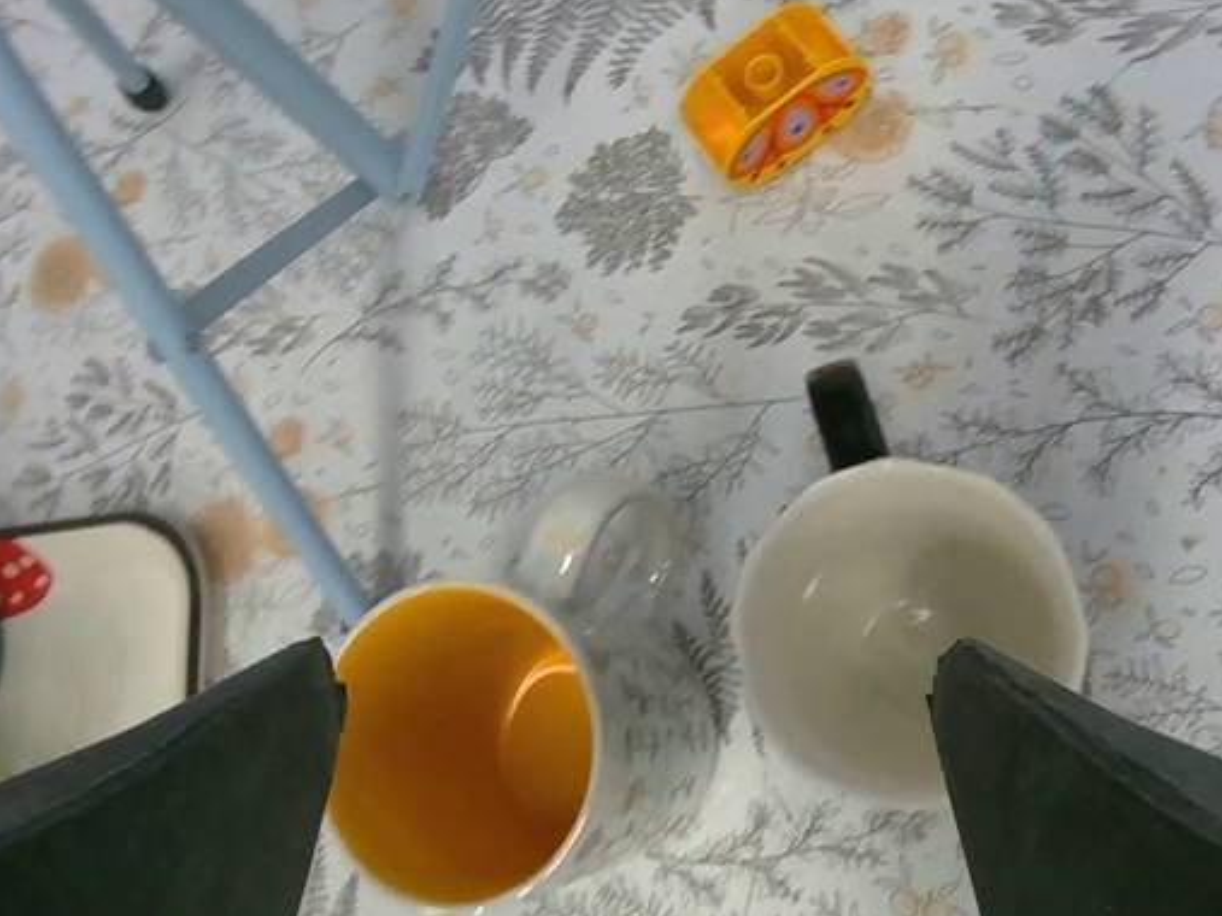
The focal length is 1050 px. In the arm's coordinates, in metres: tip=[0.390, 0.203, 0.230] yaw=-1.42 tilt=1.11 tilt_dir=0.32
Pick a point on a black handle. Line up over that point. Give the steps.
Black handle: pixel (844, 413)
Spot straight below the gripper: (801, 699)
Offset right in the image ≈ 0.014 m
Offset up in the image ≈ 0.073 m
Image right, in the arm's axes = (cos(yaw), sin(yaw)) = (cos(-1.42), sin(-1.42)) = (0.150, -0.989)
Image up, in the arm's axes = (-sin(yaw), cos(yaw)) = (0.989, 0.150)
Move = offset right × image right + offset up × image up = 0.014 × (0.150, -0.989) + 0.073 × (0.989, 0.150) = (0.074, -0.003) m
New position = tip + move = (0.390, 0.203) + (0.074, -0.003) = (0.464, 0.200) m
Length of the move = √(0.074² + (-0.003)²) = 0.074 m
Lined up before moving (within 0.02 m)? 0.074 ≥ 0.02, so no
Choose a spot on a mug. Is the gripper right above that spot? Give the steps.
Mug: pixel (866, 611)
Spot straight below the gripper: (801, 699)
Offset right in the image ≈ 0.008 m
Offset up in the image ≈ 0.031 m
Image right, in the arm's axes = (cos(yaw), sin(yaw)) = (cos(-1.42), sin(-1.42)) = (0.150, -0.989)
Image up, in the arm's axes = (-sin(yaw), cos(yaw)) = (0.989, 0.150)
Move = offset right × image right + offset up × image up = 0.008 × (0.150, -0.989) + 0.031 × (0.989, 0.150) = (0.032, -0.003) m
New position = tip + move = (0.390, 0.203) + (0.032, -0.003) = (0.422, 0.200) m
Length of the move = √(0.032² + (-0.003)²) = 0.032 m
Lined up (within 0.02 m)? 0.032 ≥ 0.02, so no
